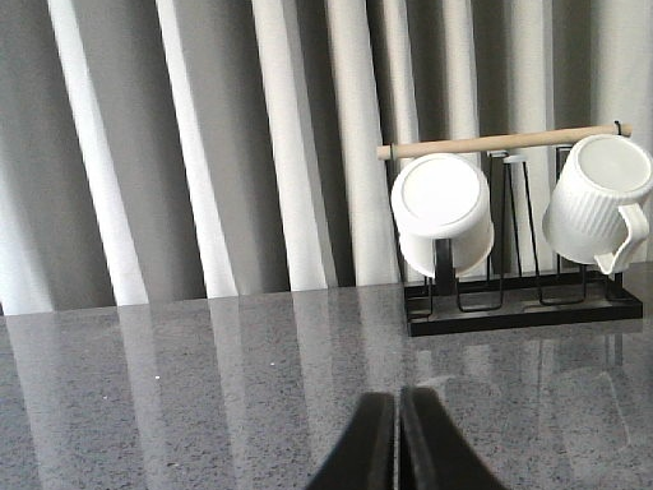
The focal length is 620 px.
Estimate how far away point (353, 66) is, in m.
0.703
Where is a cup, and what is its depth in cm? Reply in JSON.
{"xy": [596, 223], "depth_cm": 54.4}
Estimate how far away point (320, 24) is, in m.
0.732
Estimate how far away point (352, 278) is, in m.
0.806
